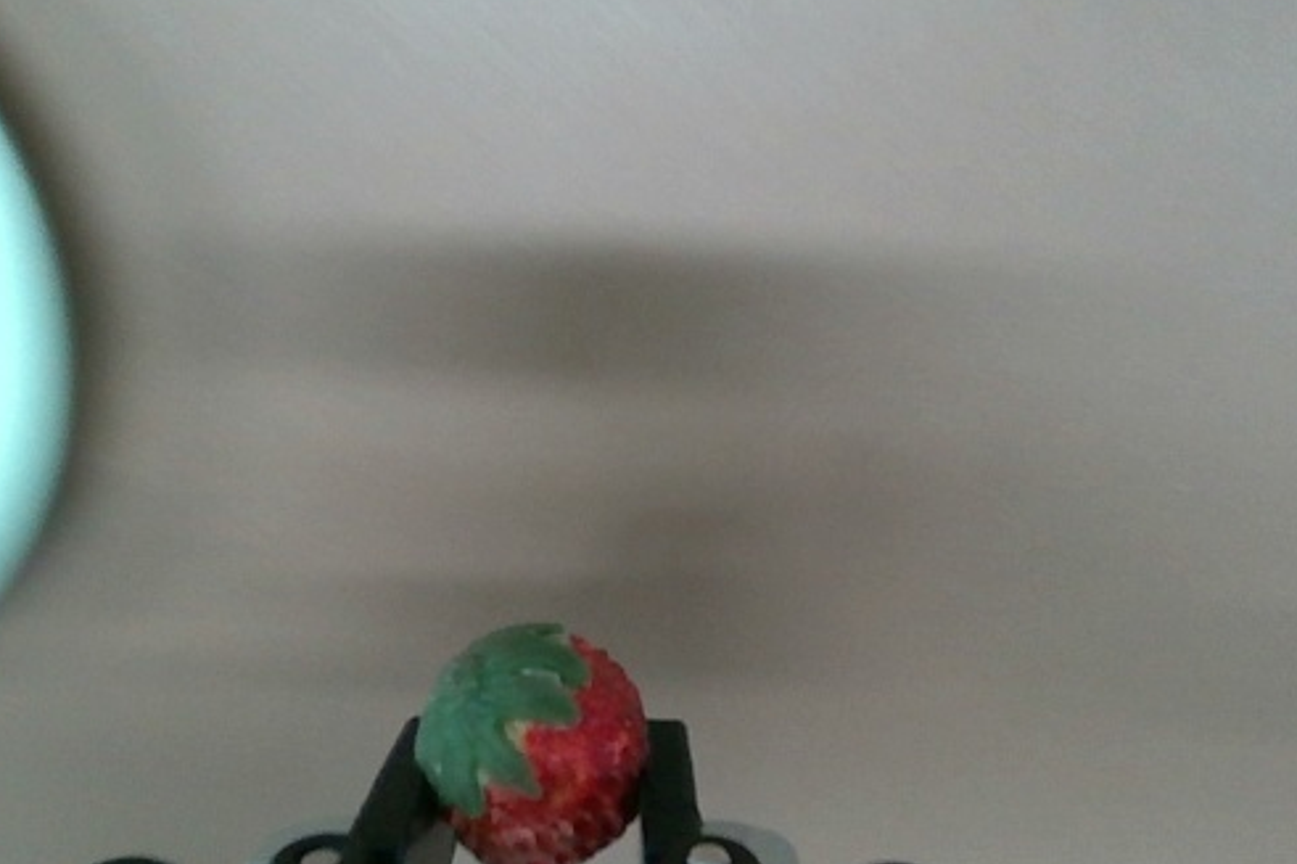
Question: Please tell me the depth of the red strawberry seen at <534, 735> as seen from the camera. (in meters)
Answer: 0.131 m.

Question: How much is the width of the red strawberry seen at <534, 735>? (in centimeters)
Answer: 3.1 cm.

